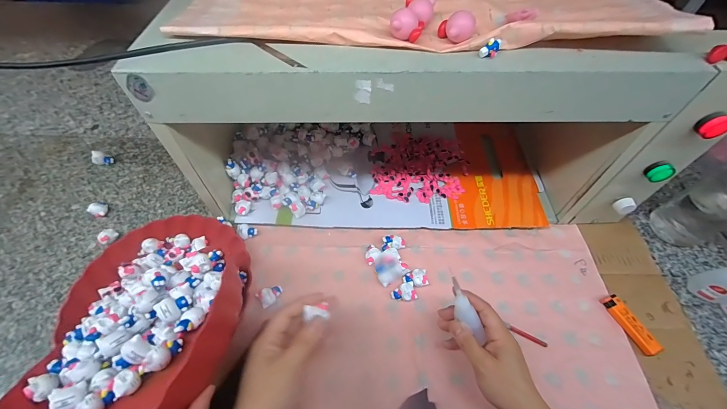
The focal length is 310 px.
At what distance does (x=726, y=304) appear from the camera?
427 mm

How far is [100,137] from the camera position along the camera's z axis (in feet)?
2.129

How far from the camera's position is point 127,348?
11.39 inches

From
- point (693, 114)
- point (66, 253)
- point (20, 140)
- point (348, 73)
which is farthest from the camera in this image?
point (20, 140)

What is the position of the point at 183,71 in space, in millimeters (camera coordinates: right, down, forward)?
(-172, -127, 294)

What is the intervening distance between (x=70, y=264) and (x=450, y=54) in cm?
63.5

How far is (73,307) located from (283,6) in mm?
476

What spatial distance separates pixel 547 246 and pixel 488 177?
0.154 metres

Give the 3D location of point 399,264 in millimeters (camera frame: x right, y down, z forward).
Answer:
(56, 92, 470)

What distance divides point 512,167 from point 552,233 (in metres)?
0.144

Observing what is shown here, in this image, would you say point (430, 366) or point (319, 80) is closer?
point (319, 80)

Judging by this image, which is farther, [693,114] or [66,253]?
[66,253]

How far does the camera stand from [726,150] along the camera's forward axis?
59.6cm

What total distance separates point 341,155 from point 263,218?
0.189m

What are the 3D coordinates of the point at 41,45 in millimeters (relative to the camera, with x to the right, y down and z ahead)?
(-844, -417, 806)

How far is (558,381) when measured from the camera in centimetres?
38.6

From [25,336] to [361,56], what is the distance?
58.6 centimetres

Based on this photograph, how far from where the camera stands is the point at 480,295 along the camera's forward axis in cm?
45.2

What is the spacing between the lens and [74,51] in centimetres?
82.4

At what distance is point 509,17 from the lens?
0.341 m

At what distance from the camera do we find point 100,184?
0.580 m

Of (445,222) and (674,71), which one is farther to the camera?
(445,222)

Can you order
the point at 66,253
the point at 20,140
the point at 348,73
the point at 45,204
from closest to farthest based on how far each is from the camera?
the point at 348,73, the point at 66,253, the point at 45,204, the point at 20,140
